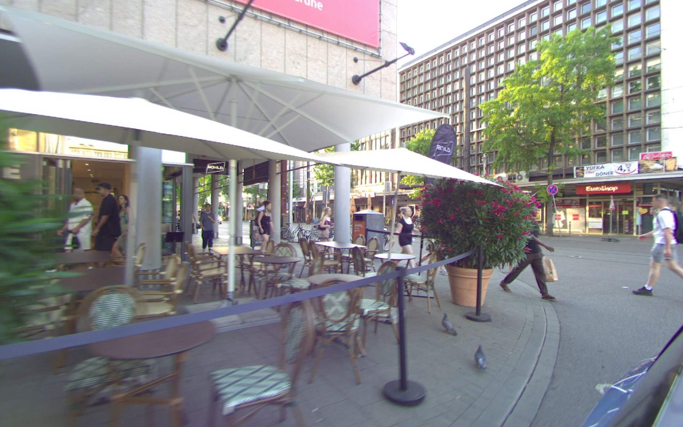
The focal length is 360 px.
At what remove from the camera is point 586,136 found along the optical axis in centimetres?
2539

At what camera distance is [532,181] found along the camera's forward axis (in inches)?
1041

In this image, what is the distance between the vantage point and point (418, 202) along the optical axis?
5.54 metres

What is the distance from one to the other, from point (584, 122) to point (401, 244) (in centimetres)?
2097

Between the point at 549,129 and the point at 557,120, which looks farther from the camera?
the point at 557,120

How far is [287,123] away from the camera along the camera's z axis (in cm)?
527

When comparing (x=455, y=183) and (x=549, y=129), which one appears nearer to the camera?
(x=549, y=129)

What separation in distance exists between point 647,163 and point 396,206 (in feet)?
79.2

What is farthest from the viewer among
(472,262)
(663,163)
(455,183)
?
(455,183)

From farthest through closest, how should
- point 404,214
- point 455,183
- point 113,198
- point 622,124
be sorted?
1. point 455,183
2. point 622,124
3. point 404,214
4. point 113,198

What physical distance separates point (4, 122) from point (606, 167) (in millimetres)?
28313

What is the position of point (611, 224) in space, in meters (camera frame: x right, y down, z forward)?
(20.38, 0.83, 27.13)

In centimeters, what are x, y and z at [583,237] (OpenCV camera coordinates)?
(1411, 134, 2092)

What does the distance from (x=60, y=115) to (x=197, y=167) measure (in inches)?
475

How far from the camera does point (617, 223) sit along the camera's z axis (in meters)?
26.8

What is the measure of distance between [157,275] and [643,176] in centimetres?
2678

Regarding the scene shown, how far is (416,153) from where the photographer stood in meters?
4.25

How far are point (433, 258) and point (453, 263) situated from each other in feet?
3.34

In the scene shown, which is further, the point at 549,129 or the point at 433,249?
the point at 549,129

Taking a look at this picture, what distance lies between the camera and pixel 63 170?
26.9ft

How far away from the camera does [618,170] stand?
2239 cm

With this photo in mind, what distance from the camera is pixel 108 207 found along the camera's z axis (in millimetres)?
6705

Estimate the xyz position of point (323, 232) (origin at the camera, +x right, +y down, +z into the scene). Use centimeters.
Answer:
(-53, 51, 1016)
